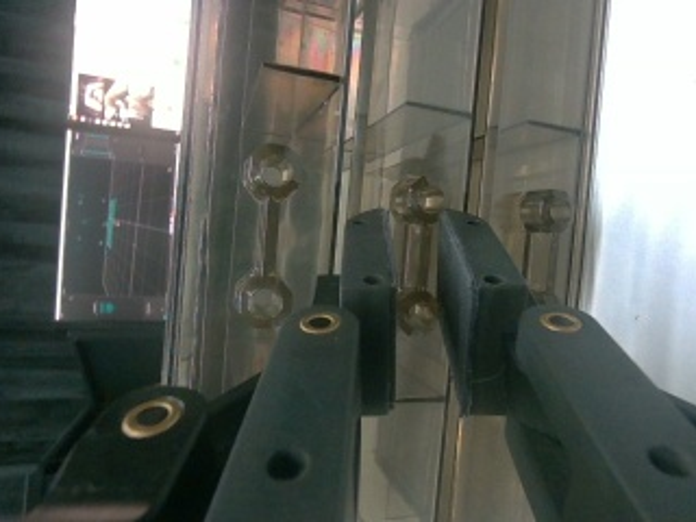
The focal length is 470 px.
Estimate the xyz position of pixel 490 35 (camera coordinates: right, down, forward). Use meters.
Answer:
(0.032, -0.050, 0.103)

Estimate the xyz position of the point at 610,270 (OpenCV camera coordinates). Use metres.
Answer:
(0.068, 0.003, 0.118)

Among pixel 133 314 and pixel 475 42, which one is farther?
pixel 133 314

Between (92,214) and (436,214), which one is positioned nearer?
(436,214)

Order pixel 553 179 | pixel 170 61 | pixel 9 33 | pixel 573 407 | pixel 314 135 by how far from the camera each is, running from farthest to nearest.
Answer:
pixel 9 33 → pixel 170 61 → pixel 553 179 → pixel 314 135 → pixel 573 407

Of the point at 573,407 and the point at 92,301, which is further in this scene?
the point at 92,301

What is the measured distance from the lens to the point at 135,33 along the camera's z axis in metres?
1.395

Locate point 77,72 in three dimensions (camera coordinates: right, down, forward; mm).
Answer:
(-757, -529, 1378)

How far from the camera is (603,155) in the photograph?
4.83 inches

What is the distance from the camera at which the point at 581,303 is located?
0.408ft

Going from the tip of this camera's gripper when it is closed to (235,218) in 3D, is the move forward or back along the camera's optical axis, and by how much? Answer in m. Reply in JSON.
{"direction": "back", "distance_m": 0.022}

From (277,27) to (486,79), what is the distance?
1.83 inches

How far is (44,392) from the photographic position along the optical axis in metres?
1.889

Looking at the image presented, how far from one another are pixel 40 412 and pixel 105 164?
1.106 metres

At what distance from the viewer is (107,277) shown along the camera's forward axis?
1422 millimetres

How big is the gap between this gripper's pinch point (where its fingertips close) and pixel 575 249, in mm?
45

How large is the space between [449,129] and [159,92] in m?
1.490

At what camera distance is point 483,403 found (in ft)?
0.258

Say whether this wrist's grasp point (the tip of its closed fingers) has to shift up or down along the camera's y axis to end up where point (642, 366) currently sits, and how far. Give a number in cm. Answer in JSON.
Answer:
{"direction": "down", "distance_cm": 2.3}

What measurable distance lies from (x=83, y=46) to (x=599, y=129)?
5.265 ft

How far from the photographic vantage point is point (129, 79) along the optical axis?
1394mm

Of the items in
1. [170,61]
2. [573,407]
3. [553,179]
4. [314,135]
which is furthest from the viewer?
[170,61]

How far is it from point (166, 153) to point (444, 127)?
1452mm

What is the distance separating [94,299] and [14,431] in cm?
88.6

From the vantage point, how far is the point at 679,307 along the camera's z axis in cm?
9.9

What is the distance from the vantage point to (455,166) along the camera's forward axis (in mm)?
104

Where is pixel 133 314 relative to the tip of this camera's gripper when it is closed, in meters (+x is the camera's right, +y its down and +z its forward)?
(-0.646, 0.155, 1.328)
